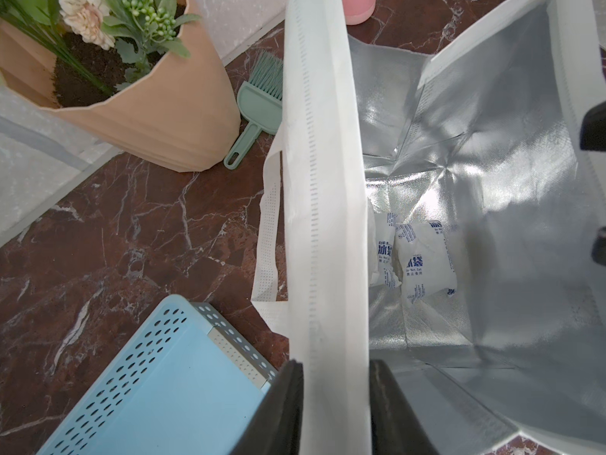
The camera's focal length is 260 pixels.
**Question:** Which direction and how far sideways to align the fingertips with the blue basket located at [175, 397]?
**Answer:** left by 21.1 cm

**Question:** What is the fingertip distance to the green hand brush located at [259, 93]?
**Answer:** 43.6 cm

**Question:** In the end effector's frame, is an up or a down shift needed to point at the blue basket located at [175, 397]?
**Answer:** down

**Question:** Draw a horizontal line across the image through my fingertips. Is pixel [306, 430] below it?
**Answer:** yes

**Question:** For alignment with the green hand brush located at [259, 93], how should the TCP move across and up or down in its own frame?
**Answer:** left by 12.2 cm / up by 8.1 cm

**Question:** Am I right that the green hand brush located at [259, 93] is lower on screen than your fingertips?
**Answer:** no

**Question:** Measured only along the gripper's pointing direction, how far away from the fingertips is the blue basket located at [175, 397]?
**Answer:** 14.8 cm

